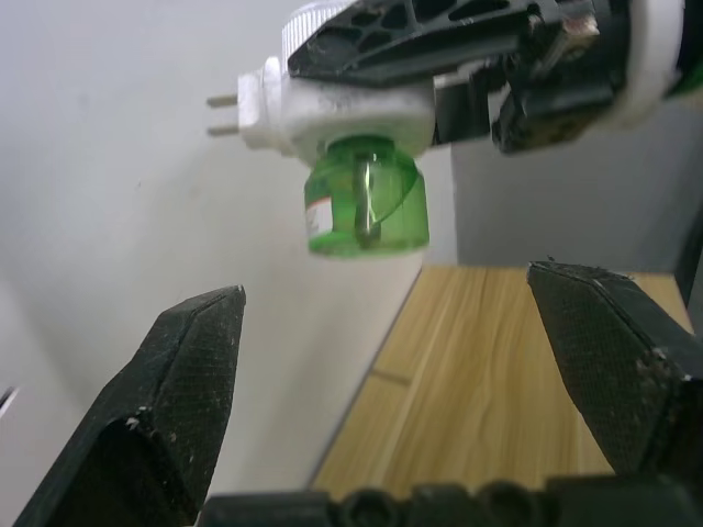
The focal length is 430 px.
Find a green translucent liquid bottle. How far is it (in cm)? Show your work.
Location: (365, 189)
Opposite edges: (306, 201), (424, 191)
Size in the image = √((424 - 306)² + (201 - 191)²) = 118 px
Actual size ≈ 3.9 cm
Depth = focal length × actual size / size in the image = 430 × 3.9 / 118 = 14.2 cm
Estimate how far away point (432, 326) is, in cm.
49.6
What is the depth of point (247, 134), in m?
0.14
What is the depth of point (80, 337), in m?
0.17
